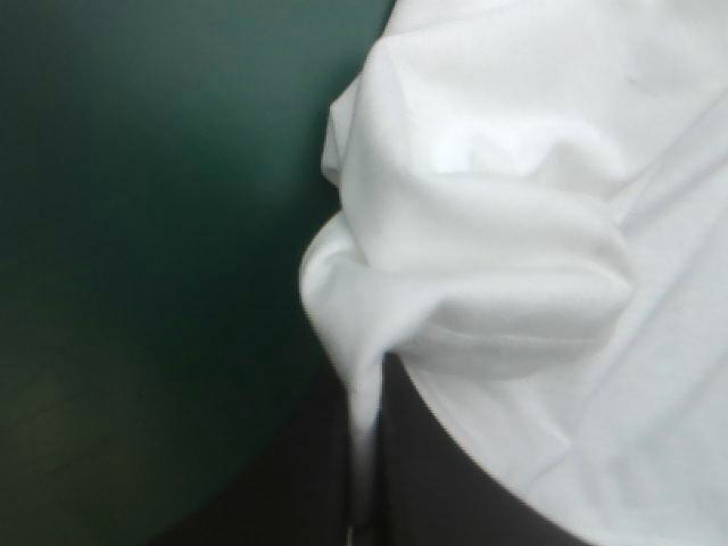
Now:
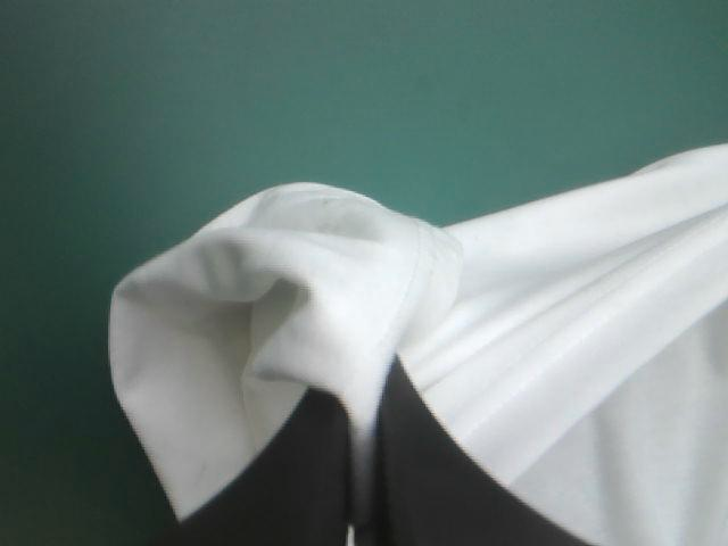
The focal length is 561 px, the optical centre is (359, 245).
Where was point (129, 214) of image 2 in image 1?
out of view
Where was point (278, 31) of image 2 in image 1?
out of view
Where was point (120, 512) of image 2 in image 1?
out of view
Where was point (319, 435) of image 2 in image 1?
on the gripper
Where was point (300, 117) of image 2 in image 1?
out of view
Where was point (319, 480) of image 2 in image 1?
on the gripper
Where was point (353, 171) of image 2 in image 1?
out of view
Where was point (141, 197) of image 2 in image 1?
out of view
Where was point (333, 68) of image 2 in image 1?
out of view
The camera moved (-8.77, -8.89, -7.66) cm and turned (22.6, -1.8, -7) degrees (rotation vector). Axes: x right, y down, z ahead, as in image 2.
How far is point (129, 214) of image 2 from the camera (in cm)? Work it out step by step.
In image 1: out of view, so can't triangulate
Depth by eye ≈ 22.2 cm
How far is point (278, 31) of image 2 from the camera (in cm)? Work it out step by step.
In image 1: out of view, so can't triangulate
Depth by eye ≈ 25.2 cm
